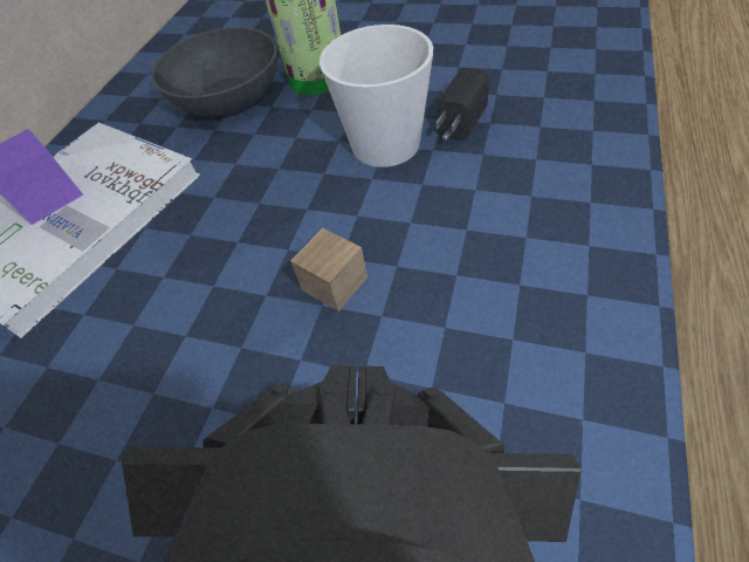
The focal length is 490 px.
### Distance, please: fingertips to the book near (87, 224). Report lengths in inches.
12.1 in

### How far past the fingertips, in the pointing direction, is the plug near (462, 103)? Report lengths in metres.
0.256 m

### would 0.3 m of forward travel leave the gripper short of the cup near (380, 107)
no

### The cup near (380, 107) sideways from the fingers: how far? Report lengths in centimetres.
right: 1.5 cm

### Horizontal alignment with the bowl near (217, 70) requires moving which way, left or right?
left

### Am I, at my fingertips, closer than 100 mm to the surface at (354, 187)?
no

